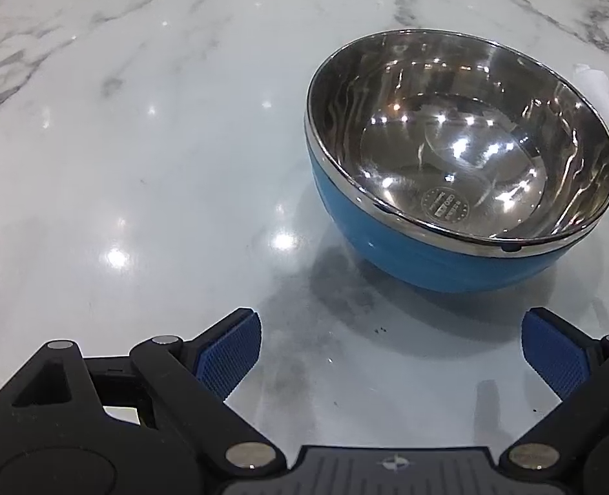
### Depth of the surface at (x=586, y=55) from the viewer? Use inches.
roughly 12.7 inches

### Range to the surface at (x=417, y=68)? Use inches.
roughly 8.4 inches

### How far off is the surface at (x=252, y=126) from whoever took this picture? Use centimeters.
roughly 25.3 centimeters

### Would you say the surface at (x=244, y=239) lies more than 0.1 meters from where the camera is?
yep

